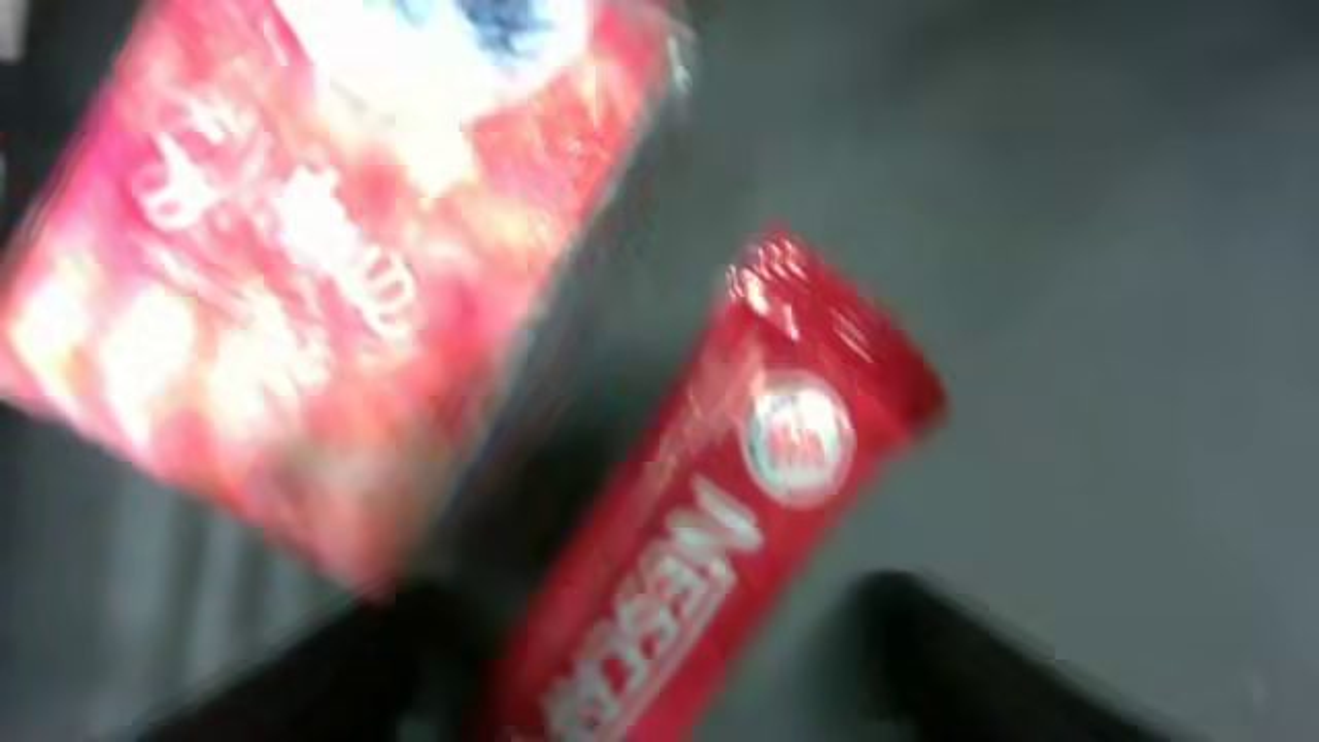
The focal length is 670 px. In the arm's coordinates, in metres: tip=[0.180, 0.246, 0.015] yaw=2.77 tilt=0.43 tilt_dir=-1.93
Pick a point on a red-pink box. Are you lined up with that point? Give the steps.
Red-pink box: pixel (330, 246)
Where the gripper would land: (655, 609)
Offset right in the image ≈ -0.036 m
Offset up in the image ≈ 0.048 m
Image right, in the arm's axes = (cos(yaw), sin(yaw)) = (cos(2.77), sin(2.77)) = (-0.932, 0.363)
Image up, in the arm's axes = (-sin(yaw), cos(yaw)) = (-0.363, -0.932)
Move = offset right * image right + offset up * image up = -0.036 * (-0.932, 0.363) + 0.048 * (-0.363, -0.932) = (0.016, -0.058) m
Goal = tip + move = (0.180, 0.246) + (0.016, -0.058) = (0.196, 0.188) m
Distance to move = sqrt(0.016^2 + (-0.058)^2) = 0.060 m
Lined up (within 0.02 m)? 0.060 >= 0.02, so no
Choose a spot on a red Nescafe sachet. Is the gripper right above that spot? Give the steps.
Red Nescafe sachet: pixel (709, 538)
Where the gripper would land: (655, 609)
Offset right in the image ≈ 0.006 m
Offset up in the image ≈ 0.015 m
Image right, in the arm's axes = (cos(yaw), sin(yaw)) = (cos(2.77), sin(2.77)) = (-0.932, 0.363)
Image up, in the arm's axes = (-sin(yaw), cos(yaw)) = (-0.363, -0.932)
Move = offset right * image right + offset up * image up = 0.006 * (-0.932, 0.363) + 0.015 * (-0.363, -0.932) = (-0.011, -0.012) m
Goal = tip + move = (0.180, 0.246) + (-0.011, -0.012) = (0.169, 0.234) m
Distance to move = sqrt((-0.011)^2 + (-0.012)^2) = 0.016 m
Lined up (within 0.02 m)? 0.016 < 0.02, so yes
